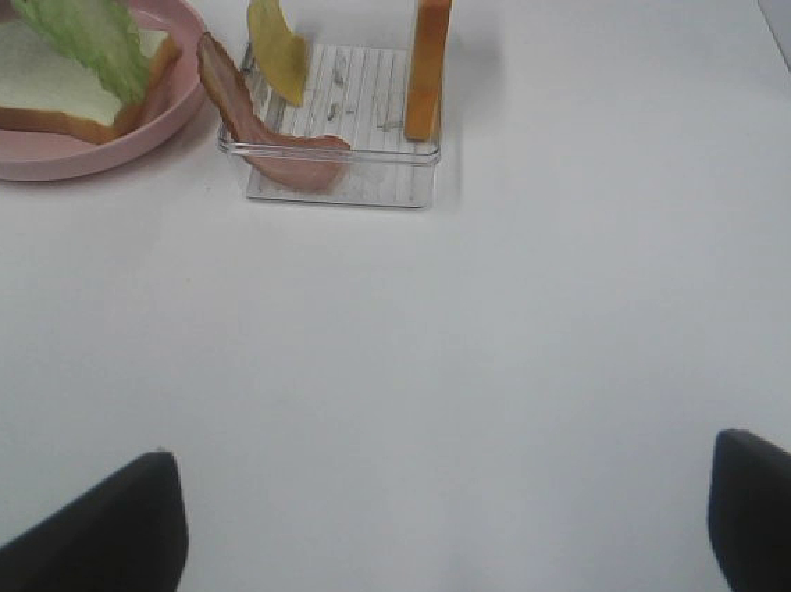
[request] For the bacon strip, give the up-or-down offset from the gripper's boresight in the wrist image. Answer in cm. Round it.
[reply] Up by 5 centimetres
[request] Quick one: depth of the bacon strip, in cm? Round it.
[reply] 41 centimetres
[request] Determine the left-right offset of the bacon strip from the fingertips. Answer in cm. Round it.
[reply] Left by 12 centimetres
